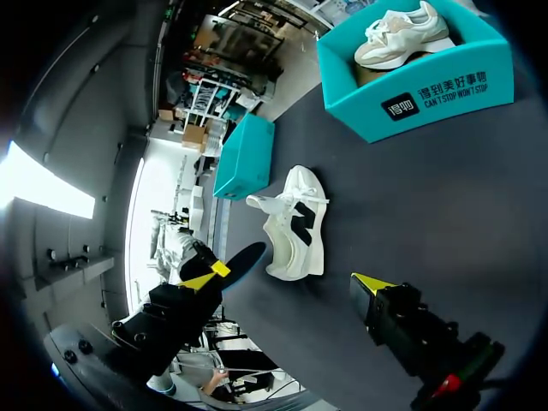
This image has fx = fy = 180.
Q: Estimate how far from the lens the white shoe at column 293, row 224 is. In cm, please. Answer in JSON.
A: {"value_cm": 38.4}
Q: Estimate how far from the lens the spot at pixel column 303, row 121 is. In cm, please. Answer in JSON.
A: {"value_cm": 55.7}
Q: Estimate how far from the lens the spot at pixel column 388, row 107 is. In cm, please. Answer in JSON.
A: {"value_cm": 22.0}
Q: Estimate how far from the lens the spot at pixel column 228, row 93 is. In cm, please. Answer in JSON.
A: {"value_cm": 292.2}
